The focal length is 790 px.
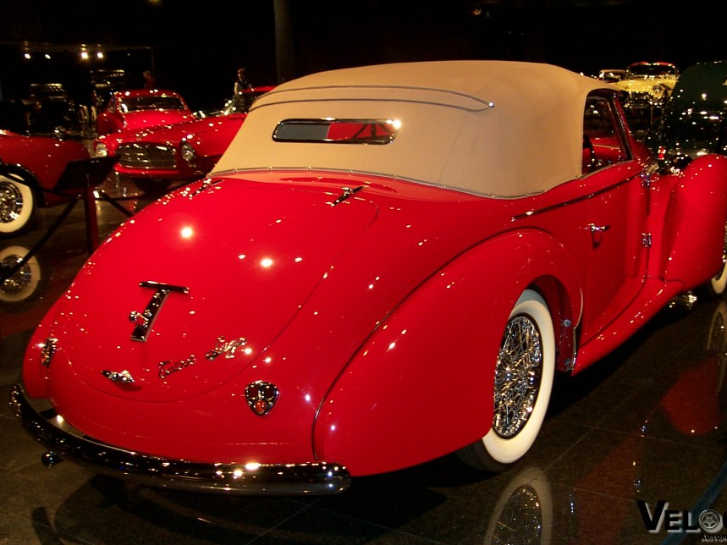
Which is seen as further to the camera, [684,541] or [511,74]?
[511,74]

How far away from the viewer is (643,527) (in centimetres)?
280

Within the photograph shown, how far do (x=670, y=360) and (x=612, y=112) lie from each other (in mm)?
1440

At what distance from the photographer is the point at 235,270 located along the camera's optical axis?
9.41 ft

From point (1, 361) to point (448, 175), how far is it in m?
3.04

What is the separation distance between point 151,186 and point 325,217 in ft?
28.1

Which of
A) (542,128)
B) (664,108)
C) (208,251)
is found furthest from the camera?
(664,108)

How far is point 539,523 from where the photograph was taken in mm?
2839

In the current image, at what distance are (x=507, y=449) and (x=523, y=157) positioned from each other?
125 centimetres

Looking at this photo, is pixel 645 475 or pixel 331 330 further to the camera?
pixel 645 475

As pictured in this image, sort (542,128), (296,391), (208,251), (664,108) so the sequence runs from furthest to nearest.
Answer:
(664,108) → (542,128) → (208,251) → (296,391)

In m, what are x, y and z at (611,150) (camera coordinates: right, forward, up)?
(1.60, 5.05, 0.79)

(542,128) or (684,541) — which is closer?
(684,541)

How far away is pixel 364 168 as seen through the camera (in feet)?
11.4

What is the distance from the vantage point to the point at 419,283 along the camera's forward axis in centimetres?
278

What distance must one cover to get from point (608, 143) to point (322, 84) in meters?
2.28

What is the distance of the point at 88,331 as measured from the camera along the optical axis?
116 inches

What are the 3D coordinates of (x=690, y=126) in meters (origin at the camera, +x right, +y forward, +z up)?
(3.39, 8.12, 1.52)

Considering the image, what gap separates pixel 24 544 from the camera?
283cm

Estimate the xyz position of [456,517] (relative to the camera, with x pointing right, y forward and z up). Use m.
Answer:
(0.34, 2.91, -0.90)

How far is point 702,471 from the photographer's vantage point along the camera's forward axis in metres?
3.17

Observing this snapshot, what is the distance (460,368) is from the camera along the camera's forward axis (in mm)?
2677

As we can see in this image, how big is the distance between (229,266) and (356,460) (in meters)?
0.87
